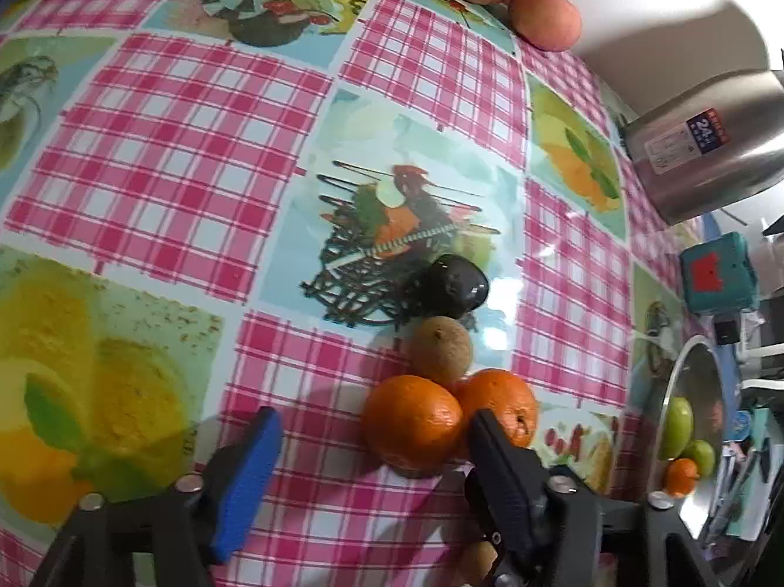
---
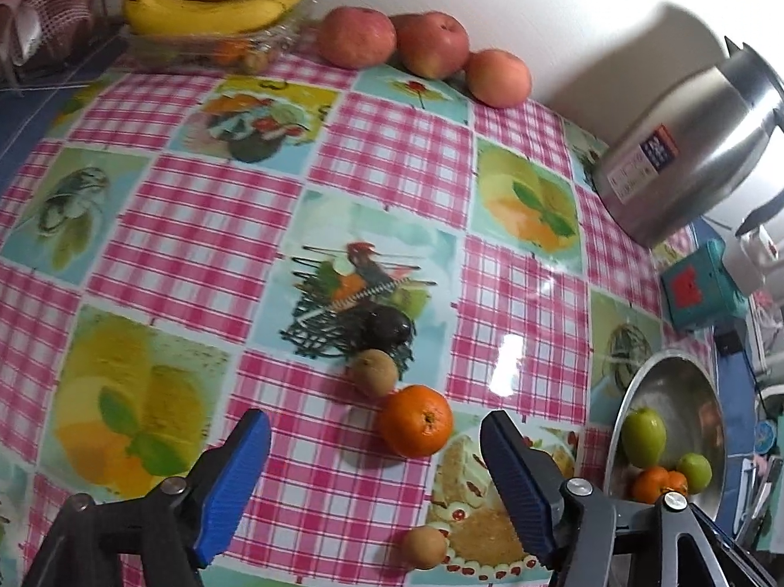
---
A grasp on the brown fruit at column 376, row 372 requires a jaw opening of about 2.8 cm.
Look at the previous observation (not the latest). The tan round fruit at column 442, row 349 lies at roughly 13.1 cm from the camera.
